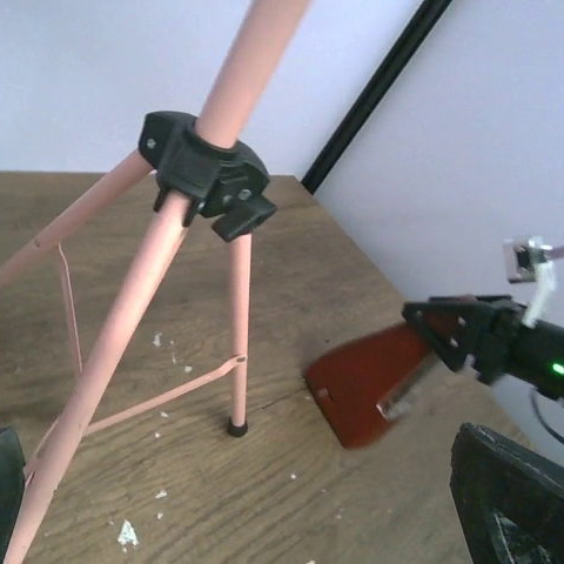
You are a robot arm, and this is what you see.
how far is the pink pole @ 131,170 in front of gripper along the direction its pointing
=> 6.6 inches.
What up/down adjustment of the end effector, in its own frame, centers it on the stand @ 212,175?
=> Up 1.3 inches.
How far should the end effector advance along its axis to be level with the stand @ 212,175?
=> 4.6 inches.
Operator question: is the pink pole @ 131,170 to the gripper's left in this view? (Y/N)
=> Y.
